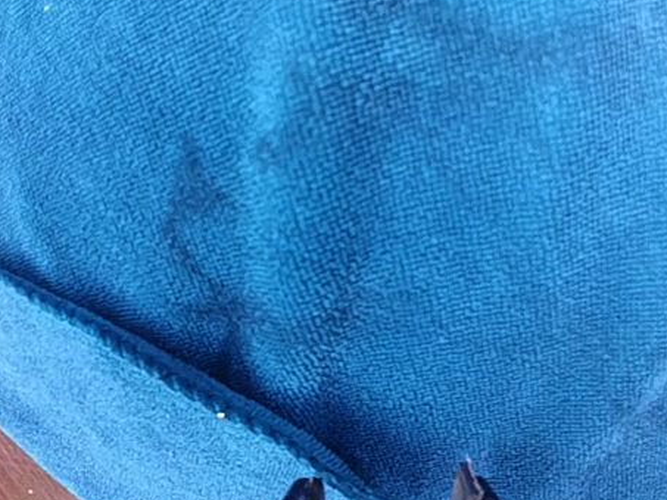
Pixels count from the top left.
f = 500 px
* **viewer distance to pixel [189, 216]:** 4 inches.
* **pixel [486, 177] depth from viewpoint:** 3 inches.
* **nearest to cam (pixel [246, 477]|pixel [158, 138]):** Pixel [158, 138].
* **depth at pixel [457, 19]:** 3 inches.
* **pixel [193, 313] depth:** 4 inches.
